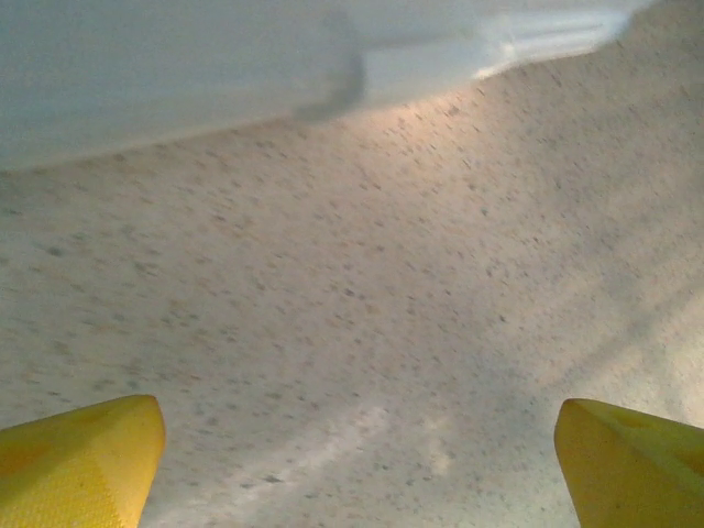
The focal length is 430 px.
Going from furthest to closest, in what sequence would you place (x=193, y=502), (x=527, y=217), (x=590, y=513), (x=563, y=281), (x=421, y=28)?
(x=563, y=281) → (x=527, y=217) → (x=193, y=502) → (x=421, y=28) → (x=590, y=513)

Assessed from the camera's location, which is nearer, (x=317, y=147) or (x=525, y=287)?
(x=317, y=147)

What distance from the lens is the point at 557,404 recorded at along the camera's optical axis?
29.8 cm

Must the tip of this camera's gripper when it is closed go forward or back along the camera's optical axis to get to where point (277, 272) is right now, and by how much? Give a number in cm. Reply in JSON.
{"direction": "forward", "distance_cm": 9.9}

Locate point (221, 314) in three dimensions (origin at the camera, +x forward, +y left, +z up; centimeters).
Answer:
(18.0, 5.5, -2.1)

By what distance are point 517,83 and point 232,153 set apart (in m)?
0.189

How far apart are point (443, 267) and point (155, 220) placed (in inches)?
5.89

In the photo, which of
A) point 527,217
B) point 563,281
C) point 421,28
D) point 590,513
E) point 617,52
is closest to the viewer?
point 590,513

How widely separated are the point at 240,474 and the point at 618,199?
32.6cm

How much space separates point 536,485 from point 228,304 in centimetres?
24.9

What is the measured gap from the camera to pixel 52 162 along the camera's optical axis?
5.84 inches

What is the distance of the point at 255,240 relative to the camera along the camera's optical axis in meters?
0.186

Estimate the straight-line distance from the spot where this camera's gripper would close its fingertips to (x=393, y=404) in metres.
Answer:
0.141

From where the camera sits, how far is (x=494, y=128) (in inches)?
10.14

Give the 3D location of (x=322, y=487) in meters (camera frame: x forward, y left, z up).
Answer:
(0.207, 0.014, -0.109)

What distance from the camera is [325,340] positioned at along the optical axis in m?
0.205

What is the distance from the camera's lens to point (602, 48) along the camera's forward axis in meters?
0.312

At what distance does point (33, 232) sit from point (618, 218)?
0.368 meters

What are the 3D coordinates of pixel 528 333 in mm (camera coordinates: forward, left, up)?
(280, -116, -46)

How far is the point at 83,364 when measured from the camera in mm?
155

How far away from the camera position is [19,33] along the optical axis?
0.455 feet

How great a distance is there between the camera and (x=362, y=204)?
21.3 cm

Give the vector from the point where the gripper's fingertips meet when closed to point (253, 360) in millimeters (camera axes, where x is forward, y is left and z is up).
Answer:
(94, 44, -8)

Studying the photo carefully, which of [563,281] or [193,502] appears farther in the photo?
[563,281]

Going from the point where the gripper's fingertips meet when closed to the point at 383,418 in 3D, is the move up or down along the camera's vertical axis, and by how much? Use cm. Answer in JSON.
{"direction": "down", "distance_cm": 4.7}

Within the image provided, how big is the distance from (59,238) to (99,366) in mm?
49

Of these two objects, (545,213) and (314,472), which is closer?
(314,472)
